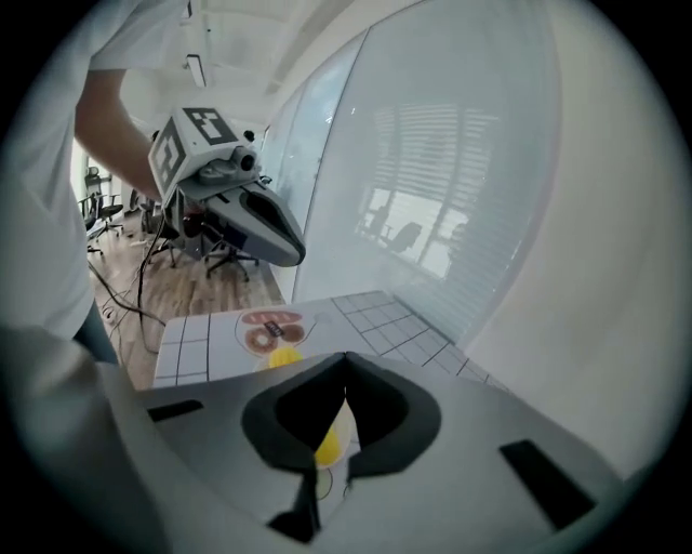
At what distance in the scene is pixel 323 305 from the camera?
0.40 m

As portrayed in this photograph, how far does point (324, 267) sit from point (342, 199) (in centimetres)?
37.5

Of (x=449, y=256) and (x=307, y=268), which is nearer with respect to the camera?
(x=449, y=256)

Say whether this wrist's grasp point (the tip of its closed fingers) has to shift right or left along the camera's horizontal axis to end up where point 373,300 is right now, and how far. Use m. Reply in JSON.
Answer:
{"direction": "right", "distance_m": 0.096}

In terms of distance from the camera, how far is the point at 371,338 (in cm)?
34.3

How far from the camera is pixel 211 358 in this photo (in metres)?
0.20

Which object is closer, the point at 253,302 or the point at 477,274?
the point at 477,274

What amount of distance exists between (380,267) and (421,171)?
35.6cm

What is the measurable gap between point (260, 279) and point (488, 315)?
178.1cm

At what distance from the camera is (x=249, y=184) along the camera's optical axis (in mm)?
160

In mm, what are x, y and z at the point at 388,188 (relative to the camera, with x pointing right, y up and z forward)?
(160, 304, 539)

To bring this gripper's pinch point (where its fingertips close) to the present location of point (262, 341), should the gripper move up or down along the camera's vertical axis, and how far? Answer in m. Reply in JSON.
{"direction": "down", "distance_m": 0.071}

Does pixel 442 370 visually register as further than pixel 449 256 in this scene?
No

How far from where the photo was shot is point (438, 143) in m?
0.37

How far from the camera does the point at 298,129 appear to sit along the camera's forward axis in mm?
1212

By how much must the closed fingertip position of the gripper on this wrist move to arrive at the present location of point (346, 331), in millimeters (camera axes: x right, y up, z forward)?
(12, -75, 237)

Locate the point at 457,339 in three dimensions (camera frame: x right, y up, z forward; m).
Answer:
(0.308, -0.180, 0.371)

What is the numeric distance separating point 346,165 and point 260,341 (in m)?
0.81

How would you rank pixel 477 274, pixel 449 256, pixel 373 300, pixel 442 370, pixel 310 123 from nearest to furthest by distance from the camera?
pixel 442 370, pixel 477 274, pixel 449 256, pixel 373 300, pixel 310 123

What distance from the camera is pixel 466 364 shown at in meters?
0.31

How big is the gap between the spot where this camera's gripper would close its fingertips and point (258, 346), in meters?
0.22

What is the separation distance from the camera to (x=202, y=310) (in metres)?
0.99

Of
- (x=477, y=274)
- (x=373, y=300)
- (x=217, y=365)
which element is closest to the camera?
(x=217, y=365)

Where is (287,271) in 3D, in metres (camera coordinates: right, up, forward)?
(-0.509, 0.016, 1.400)

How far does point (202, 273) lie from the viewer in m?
1.33

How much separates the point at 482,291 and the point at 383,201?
0.43m

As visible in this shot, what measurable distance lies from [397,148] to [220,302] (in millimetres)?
1520
